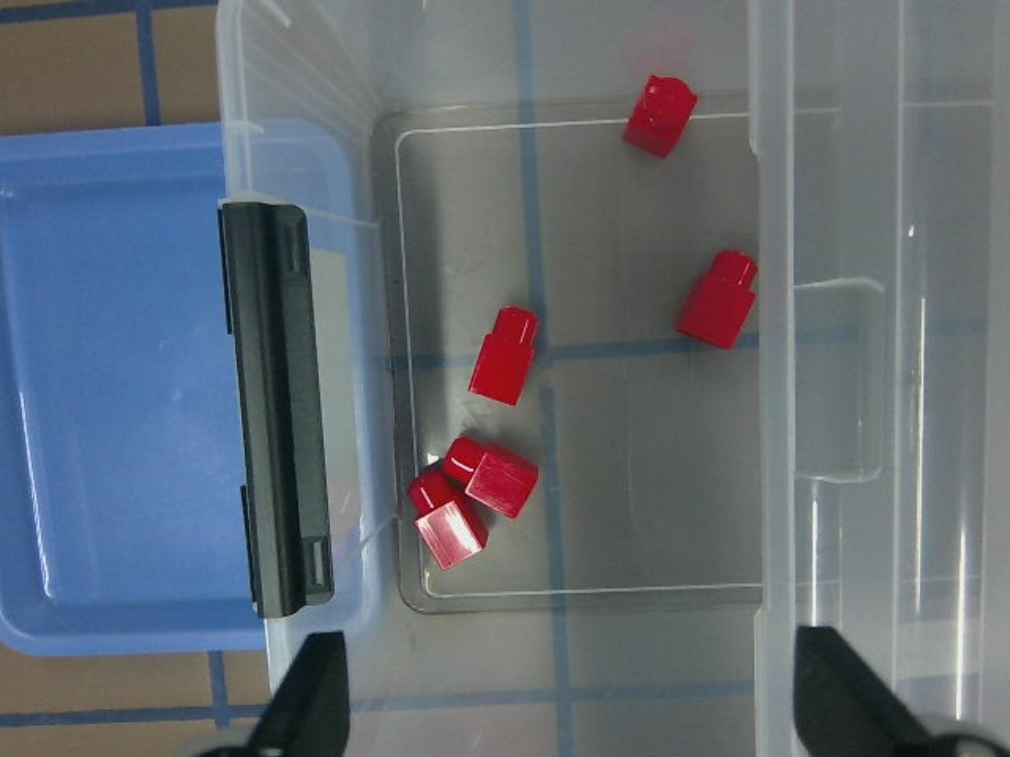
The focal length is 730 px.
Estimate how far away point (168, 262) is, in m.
0.473
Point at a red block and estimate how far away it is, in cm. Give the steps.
Pixel: (499, 480)
Opposite edges: (448, 450), (529, 496)
Span in pixels = √((529 − 448)² + (496 − 450)²) = 93 px
Actual span ≈ 5.7 cm
Distance = focal length × actual span ÷ span in pixels = 730 × 5.7 ÷ 93 = 44.7 cm
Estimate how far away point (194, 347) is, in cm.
47.8
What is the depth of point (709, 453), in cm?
47.9
